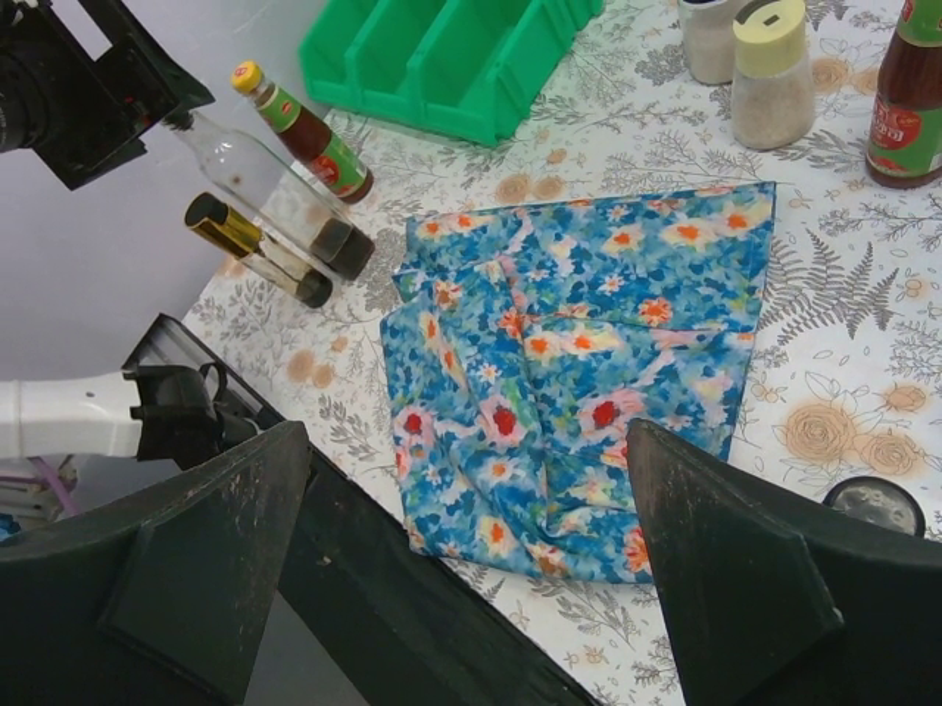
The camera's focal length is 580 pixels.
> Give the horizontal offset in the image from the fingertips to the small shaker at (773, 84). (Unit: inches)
Something like 8.9 inches right.
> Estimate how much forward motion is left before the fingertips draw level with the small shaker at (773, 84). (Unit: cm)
Estimated 35.5 centimetres.
